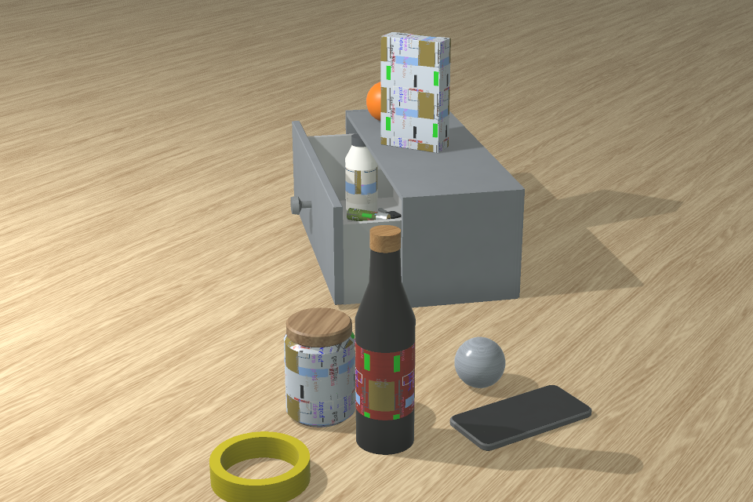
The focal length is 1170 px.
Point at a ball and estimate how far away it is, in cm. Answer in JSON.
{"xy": [479, 362], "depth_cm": 127.9}
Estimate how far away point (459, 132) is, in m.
1.714
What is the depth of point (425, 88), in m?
1.597
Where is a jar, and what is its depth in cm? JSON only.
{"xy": [319, 367], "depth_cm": 119.9}
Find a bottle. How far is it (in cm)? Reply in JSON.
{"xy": [361, 176], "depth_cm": 178.4}
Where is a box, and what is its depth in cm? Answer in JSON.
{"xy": [415, 91], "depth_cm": 160.6}
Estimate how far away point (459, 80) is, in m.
2.636
